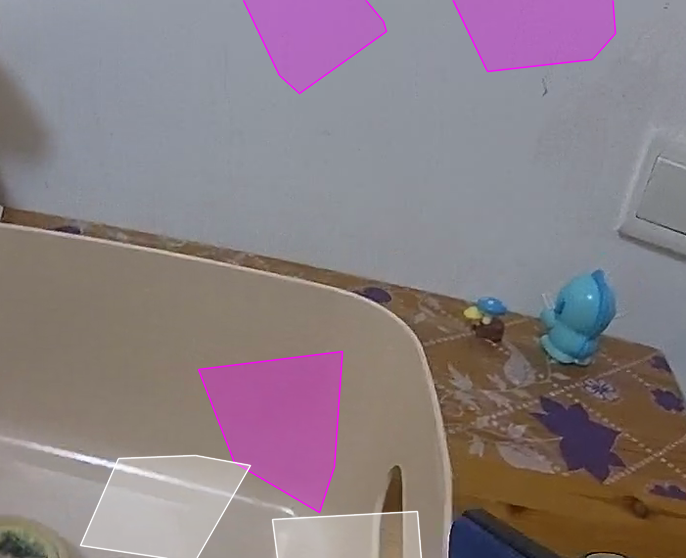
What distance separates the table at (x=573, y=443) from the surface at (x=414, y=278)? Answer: Roughly 19.5 cm in a straight line.
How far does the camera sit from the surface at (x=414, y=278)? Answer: 58.0 cm, roughly.
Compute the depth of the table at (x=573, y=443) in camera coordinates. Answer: It's roughly 44.2 cm from the lens.
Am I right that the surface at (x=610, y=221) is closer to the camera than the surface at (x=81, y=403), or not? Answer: No
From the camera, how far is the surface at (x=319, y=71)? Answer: I'd say 51.5 cm.
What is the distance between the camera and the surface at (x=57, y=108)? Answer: The camera is 53.5 cm from the surface at (x=57, y=108).
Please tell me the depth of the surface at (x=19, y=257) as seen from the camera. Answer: Around 29.2 cm.
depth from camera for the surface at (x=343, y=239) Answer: 57.1 cm from the camera.
